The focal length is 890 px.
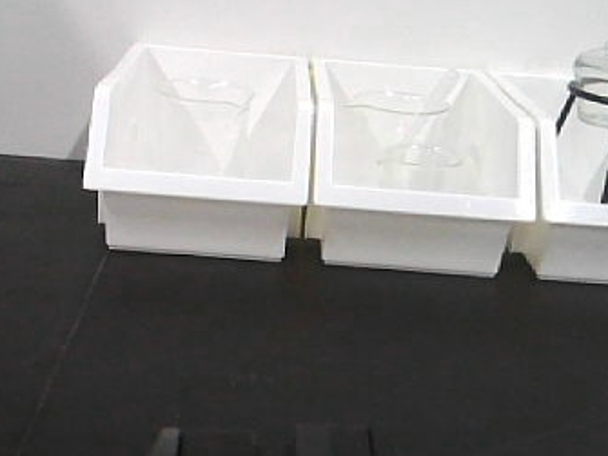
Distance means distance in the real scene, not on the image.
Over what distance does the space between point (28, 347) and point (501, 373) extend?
0.895 ft

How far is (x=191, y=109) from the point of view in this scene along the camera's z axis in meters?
0.78

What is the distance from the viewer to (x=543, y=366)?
54.0 cm

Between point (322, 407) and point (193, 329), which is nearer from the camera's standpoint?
point (322, 407)

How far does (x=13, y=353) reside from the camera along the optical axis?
49.4 cm

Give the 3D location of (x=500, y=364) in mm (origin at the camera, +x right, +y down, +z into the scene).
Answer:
(116, 81, 535)

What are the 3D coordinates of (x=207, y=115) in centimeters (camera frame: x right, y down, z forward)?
(-8.4, -9.8, 78.3)

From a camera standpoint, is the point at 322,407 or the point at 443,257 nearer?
the point at 322,407

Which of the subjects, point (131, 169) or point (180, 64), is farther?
point (180, 64)

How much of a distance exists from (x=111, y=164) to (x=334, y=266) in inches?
6.83

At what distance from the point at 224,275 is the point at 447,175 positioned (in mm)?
227

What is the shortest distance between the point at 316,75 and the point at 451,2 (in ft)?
0.45

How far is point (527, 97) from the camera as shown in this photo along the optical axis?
0.80 meters

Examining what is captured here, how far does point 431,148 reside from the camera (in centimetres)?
76.9

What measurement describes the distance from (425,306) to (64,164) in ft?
1.23

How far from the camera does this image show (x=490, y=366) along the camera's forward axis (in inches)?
21.03

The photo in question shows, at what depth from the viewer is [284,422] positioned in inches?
17.94

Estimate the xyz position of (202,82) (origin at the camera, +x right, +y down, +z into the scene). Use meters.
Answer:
(-0.089, -0.127, 0.788)

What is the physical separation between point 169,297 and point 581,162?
1.085 feet

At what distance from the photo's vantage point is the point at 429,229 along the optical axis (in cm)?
63.4

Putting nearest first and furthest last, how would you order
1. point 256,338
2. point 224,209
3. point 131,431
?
point 131,431 < point 256,338 < point 224,209

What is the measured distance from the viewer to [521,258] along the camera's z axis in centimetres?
69.4

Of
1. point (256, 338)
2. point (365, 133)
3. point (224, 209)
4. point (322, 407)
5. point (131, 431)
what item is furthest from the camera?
point (365, 133)
